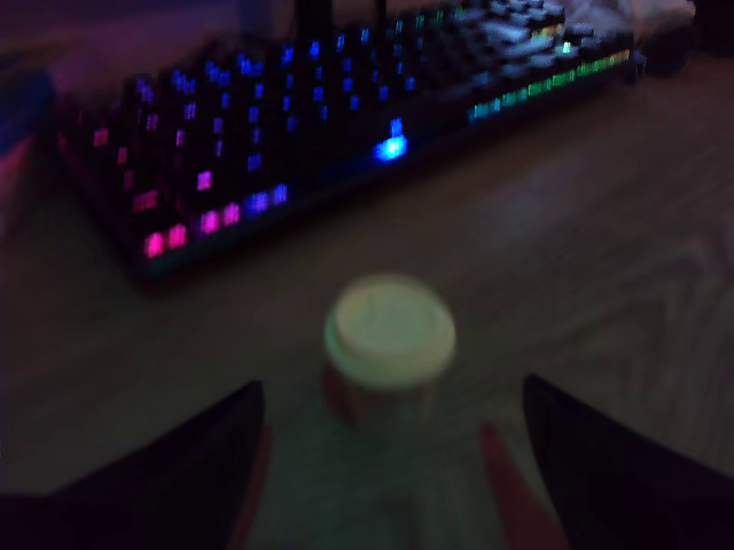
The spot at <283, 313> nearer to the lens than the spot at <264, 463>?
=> no
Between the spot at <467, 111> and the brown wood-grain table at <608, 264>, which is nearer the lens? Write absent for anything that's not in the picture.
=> the brown wood-grain table at <608, 264>
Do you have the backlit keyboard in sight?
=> yes
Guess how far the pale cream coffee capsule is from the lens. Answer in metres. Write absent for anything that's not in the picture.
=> 0.135 meters
